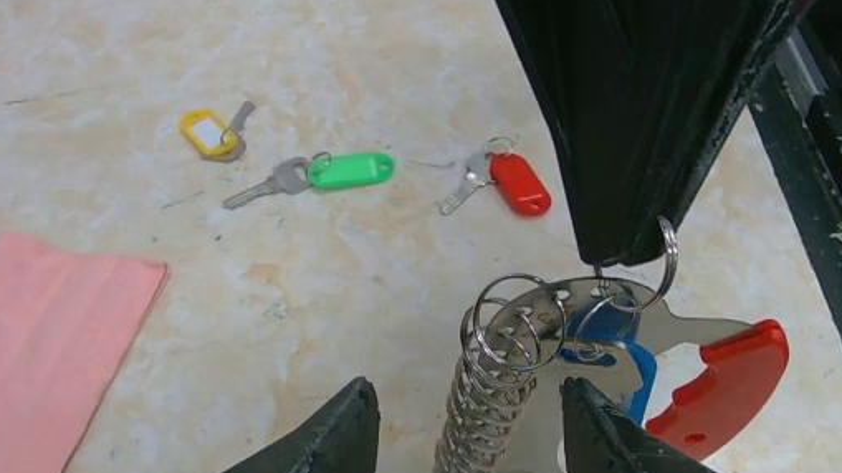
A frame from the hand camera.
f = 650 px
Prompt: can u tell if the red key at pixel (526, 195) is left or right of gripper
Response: Right.

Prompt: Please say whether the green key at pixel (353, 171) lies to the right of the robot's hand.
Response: No.

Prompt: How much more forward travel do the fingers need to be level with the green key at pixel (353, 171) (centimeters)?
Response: 21.1cm.

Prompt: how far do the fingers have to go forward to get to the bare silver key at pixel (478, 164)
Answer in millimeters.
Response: 218mm.

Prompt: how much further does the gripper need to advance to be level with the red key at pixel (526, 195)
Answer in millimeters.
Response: 188mm.

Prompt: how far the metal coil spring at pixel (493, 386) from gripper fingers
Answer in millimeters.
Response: 8mm.

